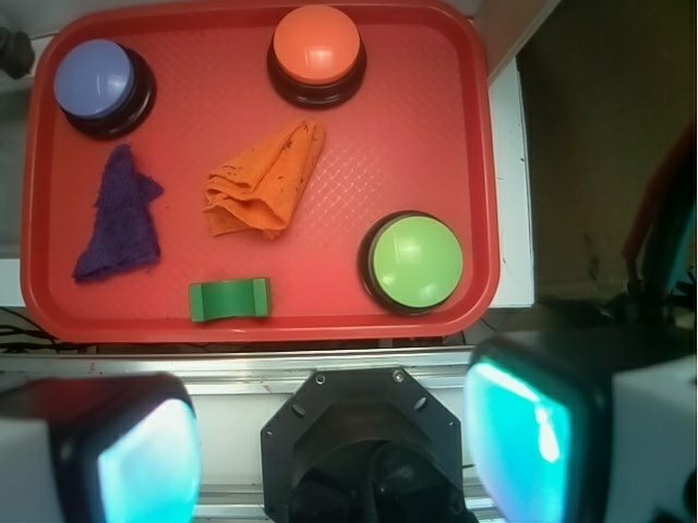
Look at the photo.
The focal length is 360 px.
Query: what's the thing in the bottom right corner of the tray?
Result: a light green push button
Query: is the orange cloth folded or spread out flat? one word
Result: folded
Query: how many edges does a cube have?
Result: twelve edges
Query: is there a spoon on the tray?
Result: no, there's no spoon on the tray.
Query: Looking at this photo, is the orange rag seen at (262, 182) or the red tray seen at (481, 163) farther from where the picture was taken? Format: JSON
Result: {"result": "red tray"}
